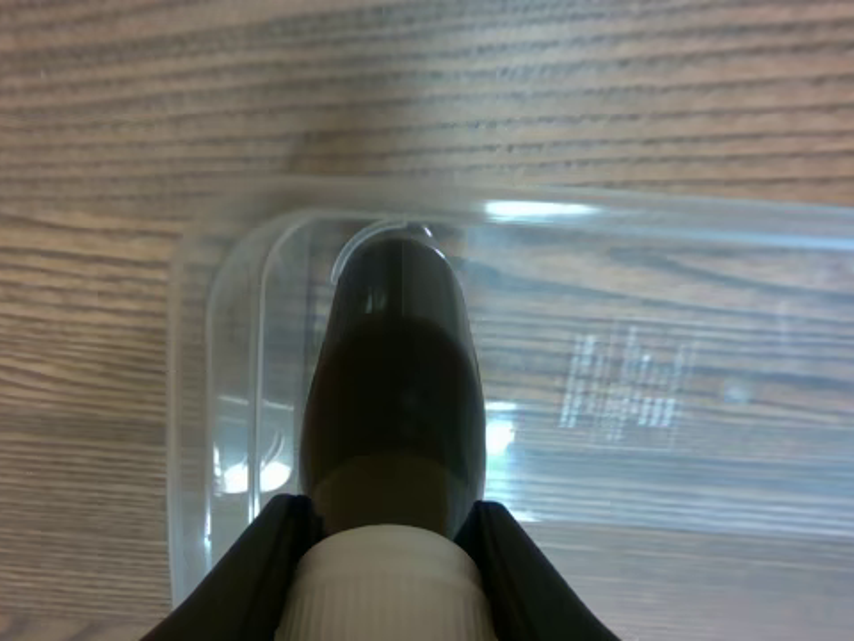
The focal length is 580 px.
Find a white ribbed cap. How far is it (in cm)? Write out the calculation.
Position in the image: (388, 581)
Edges: (294, 583), (479, 583)
Apparent span = 479 - 294 = 185 px
Real span ≈ 2.3 cm
Distance from the camera = focal length × real span / apparent span = 580 × 2.3 / 185 = 7.2 cm
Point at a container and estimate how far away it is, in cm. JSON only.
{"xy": [712, 335], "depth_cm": 19.6}
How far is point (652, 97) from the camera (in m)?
0.175
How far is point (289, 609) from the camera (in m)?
0.071
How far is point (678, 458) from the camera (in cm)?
20.9
